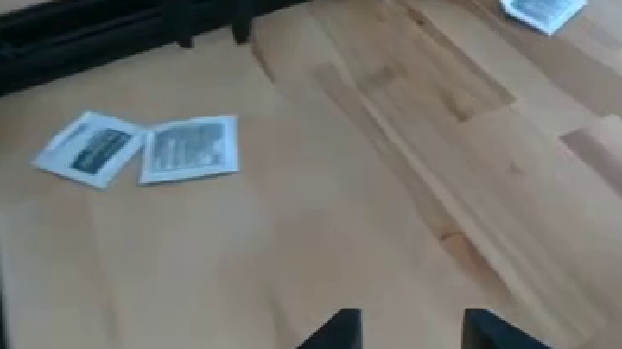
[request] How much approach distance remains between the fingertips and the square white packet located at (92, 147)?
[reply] Something like 0.246 metres.
